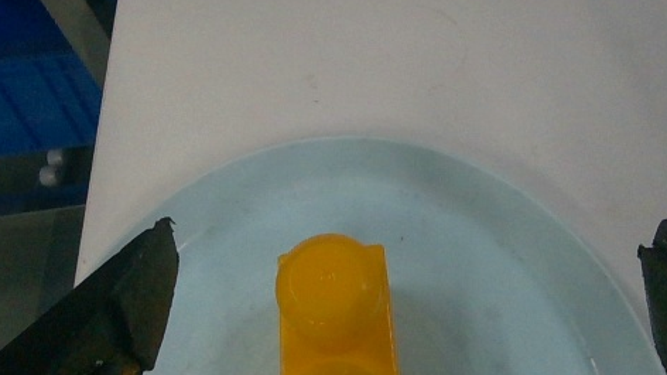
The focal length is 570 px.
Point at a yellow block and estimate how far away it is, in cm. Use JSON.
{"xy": [334, 344], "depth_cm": 13.5}
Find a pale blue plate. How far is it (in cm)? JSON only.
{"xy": [488, 251], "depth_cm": 19.9}
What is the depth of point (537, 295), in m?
0.188
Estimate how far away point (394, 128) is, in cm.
23.9
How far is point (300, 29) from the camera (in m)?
0.281
